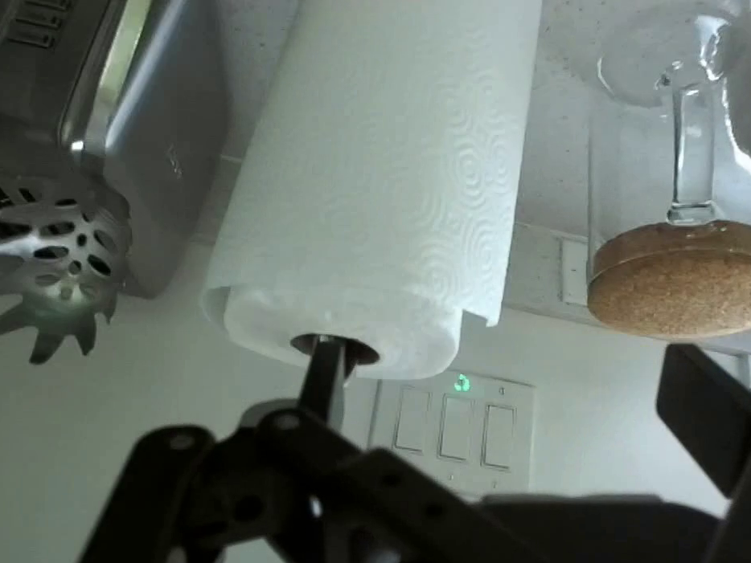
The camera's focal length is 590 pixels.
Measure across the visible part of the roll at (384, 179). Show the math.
Physical size ≈ 13.0 cm
Edges: (246, 160), (516, 198)
Apparent size = √((516 − 246)² + (198 − 160)²) = 273 px
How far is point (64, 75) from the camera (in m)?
0.324
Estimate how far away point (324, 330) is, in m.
0.257
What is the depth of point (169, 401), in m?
0.564
